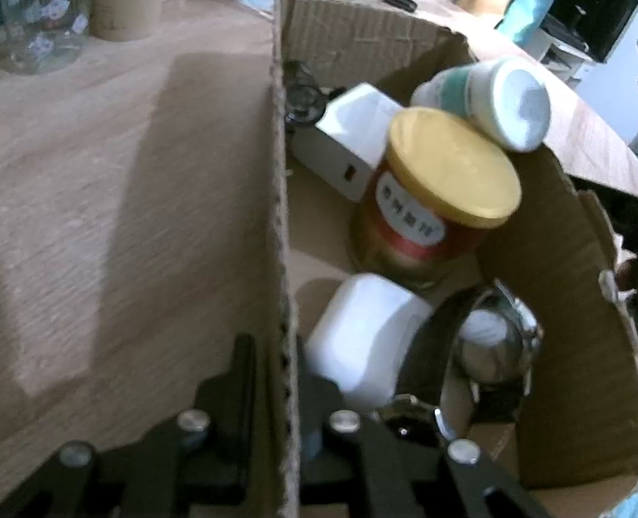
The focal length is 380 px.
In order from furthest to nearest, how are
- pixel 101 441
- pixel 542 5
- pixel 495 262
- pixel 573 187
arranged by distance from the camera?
pixel 542 5 > pixel 495 262 > pixel 573 187 > pixel 101 441

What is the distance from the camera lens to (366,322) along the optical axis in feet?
0.433

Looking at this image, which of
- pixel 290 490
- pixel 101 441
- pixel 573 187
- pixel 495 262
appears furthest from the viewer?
pixel 495 262

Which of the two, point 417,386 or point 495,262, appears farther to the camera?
point 495,262

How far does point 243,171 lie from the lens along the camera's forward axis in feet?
0.615

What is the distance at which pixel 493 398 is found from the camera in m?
0.137

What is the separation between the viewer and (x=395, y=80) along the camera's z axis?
240mm

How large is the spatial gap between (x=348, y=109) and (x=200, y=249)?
0.103 m

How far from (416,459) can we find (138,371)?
0.099 metres

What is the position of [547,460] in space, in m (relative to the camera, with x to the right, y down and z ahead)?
(0.099, 0.082, 0.123)

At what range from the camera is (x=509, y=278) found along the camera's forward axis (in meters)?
0.168

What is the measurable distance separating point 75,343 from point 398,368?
117 millimetres

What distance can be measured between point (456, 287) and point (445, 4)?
556mm

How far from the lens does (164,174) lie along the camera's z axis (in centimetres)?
17.2

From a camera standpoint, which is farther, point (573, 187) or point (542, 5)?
point (542, 5)

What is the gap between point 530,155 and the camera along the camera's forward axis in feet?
0.519

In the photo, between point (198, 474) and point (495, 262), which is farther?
point (495, 262)

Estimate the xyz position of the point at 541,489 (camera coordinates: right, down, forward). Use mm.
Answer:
(97, 94, 118)

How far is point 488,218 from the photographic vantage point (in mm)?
120

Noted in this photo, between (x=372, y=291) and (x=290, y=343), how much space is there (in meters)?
0.067

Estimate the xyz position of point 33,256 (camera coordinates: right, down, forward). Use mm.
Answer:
(-119, -1, 129)

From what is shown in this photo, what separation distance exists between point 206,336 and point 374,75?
0.200 meters

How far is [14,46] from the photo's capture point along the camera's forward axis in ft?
0.539
